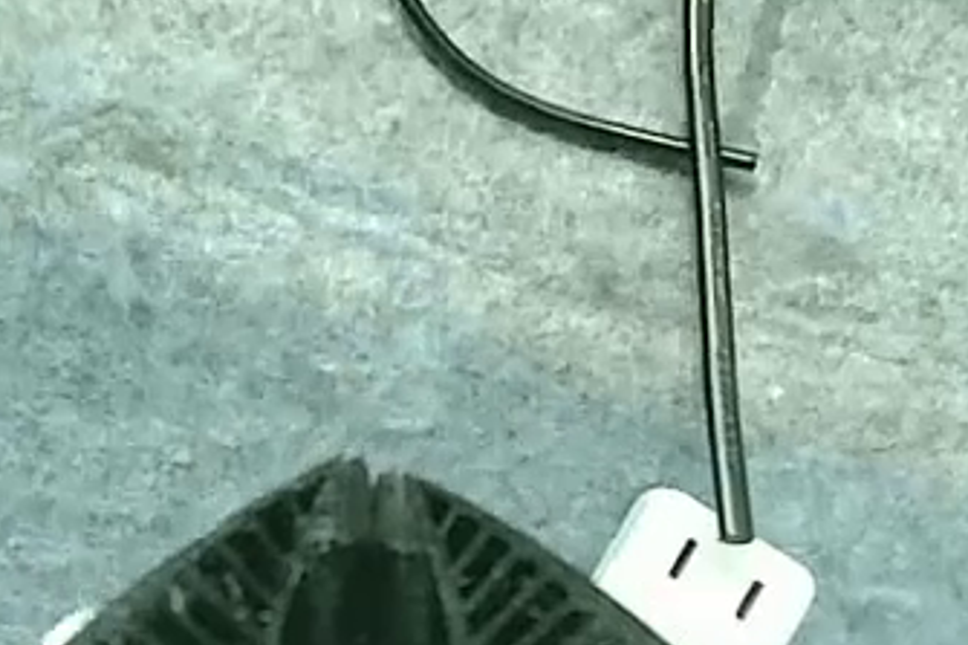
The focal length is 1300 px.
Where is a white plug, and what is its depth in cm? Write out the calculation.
Position in the image: (726, 605)
Edge pixels: (612, 540), (786, 644)
Size in pixels = √((786 − 612)² + (644 − 540)²) = 203 px
True size ≈ 3.1 cm
Distance = focal length × true size ÷ size in pixels = 1300 × 3.1 ÷ 203 = 19.9 cm
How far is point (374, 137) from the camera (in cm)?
23.0
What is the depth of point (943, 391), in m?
0.229
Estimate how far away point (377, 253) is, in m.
0.228
